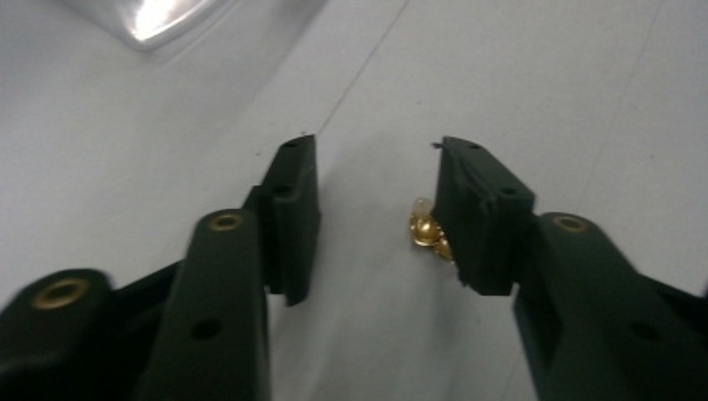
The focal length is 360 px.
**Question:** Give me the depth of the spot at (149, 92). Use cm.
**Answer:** 12.7 centimeters

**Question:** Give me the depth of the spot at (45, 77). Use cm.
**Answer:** 12.6 centimeters

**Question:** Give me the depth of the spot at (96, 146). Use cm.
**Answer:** 12.1 centimeters

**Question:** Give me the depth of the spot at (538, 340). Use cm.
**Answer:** 7.0 centimeters

